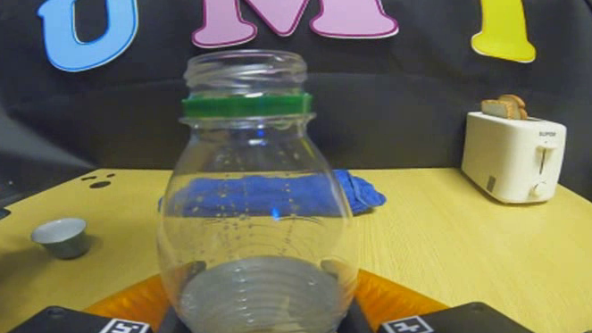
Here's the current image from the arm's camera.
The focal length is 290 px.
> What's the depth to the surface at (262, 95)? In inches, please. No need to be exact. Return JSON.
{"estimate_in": 3}
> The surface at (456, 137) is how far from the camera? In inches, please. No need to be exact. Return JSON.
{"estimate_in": 23}
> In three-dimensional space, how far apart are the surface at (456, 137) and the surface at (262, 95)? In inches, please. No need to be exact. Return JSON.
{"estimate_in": 26}
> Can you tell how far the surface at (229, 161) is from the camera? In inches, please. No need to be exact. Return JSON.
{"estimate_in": 3}
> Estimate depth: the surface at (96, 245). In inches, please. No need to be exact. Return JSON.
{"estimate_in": 14}
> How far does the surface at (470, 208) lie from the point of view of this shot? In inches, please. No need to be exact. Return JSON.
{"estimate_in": 16}
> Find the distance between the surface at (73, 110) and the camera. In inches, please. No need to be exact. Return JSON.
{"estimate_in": 23}
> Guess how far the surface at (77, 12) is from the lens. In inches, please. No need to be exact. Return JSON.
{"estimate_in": 18}
